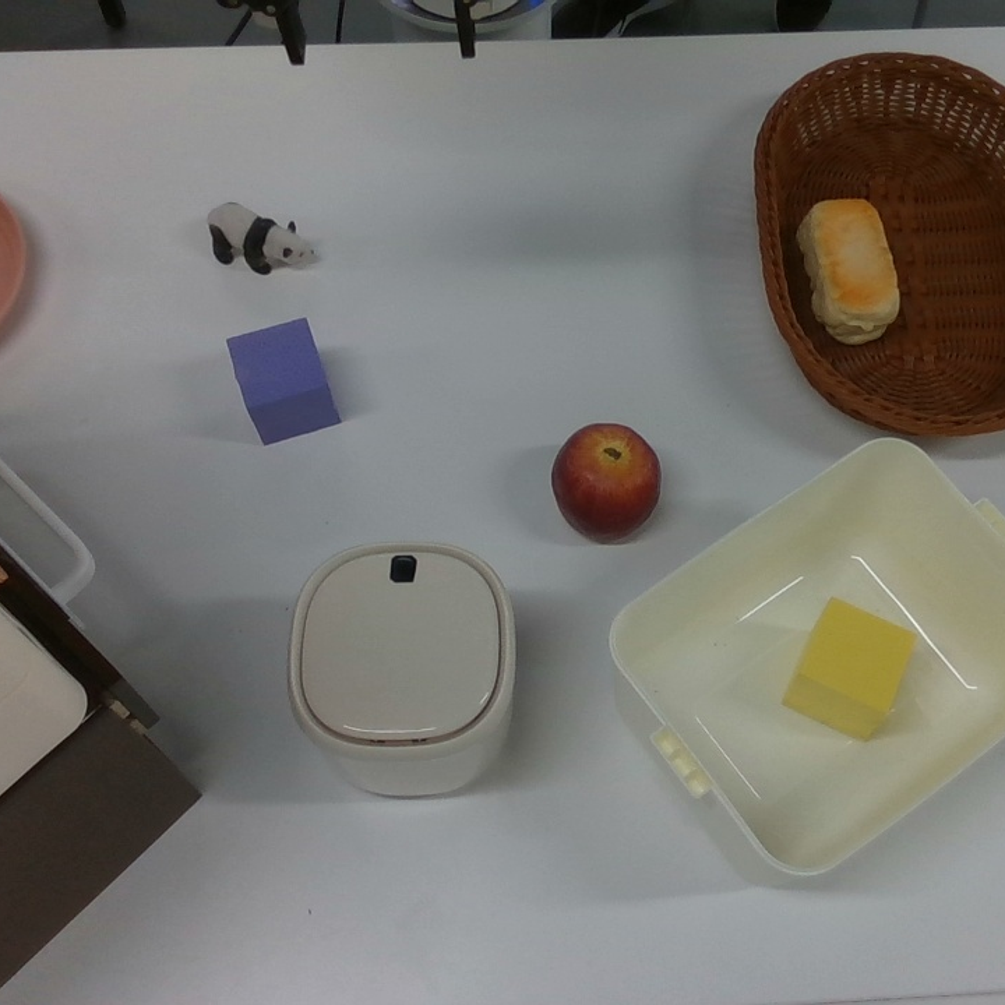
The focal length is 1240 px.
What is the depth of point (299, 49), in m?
0.67
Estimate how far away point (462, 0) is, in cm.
63.5
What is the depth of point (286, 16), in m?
0.64
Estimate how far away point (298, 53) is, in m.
0.67
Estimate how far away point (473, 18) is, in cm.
65.5
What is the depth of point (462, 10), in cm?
64.4
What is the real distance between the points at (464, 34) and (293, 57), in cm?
9.4
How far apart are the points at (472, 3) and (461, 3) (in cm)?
0.6
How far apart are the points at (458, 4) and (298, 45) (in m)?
0.09
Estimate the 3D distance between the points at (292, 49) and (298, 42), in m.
0.005
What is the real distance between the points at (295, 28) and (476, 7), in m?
0.10
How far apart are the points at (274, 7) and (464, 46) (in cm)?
10.0
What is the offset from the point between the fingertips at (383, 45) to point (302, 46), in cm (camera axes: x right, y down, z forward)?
-4.3, 0.3, -0.6
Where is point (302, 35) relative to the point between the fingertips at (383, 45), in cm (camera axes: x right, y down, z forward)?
-4.3, -0.3, -0.5
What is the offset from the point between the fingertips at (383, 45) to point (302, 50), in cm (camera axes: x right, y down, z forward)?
-4.3, 0.5, -0.6
